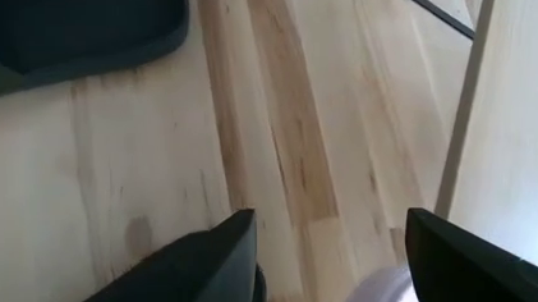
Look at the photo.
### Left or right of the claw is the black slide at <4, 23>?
The black slide at <4, 23>? left.

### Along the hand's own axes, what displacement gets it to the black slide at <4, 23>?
You'd move 7.5 in left, 1.7 in up and 6.5 in forward.

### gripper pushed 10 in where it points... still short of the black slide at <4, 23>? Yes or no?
no

